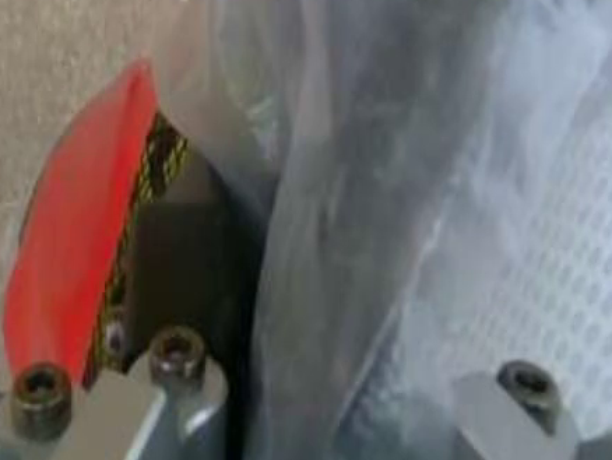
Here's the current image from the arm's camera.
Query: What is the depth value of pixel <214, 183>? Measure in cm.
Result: 11.9 centimetres
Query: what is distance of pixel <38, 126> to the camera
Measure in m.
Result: 0.423 metres
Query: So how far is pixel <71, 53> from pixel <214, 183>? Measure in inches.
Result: 14.1 inches
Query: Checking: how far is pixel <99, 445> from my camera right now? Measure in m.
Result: 0.078 metres
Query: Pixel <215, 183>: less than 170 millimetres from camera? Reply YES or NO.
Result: YES
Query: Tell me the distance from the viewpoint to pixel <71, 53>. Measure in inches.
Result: 17.3 inches
